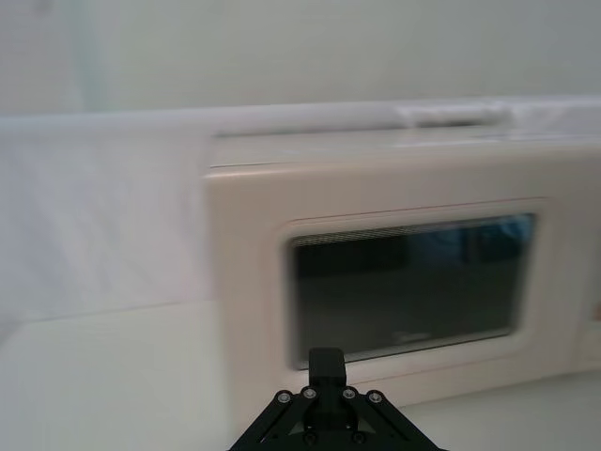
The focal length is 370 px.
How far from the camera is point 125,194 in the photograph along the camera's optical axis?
20.64 inches

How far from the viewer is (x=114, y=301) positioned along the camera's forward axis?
22.51 inches

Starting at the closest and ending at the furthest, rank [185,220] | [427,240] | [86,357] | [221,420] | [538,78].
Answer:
1. [427,240]
2. [221,420]
3. [86,357]
4. [185,220]
5. [538,78]

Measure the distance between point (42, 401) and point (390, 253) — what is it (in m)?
0.403

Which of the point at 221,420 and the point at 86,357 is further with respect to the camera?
the point at 86,357

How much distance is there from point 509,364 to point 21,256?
2.055 feet

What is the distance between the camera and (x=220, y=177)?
0.831 feet

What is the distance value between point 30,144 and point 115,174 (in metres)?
0.103

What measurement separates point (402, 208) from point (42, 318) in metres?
0.555

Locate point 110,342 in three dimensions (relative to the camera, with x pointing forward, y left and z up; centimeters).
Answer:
(49.7, 26.0, -15.8)

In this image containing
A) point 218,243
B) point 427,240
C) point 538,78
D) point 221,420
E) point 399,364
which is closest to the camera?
point 218,243

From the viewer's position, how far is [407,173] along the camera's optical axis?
27.8 cm

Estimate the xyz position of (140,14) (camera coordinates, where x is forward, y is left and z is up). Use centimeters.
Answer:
(56.9, 25.2, 32.5)

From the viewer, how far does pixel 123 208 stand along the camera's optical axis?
530 mm

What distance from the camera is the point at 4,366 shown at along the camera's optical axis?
17.85 inches

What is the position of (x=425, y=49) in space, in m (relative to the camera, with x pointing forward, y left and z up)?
(0.692, -0.228, 0.329)

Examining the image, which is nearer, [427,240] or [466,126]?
[427,240]

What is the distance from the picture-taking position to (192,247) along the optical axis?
57.6 cm

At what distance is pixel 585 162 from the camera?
313 mm

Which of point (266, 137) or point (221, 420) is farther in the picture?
point (266, 137)

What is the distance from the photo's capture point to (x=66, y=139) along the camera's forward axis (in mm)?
481

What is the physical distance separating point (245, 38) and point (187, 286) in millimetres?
415

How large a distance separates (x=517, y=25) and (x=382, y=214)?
2.261 feet
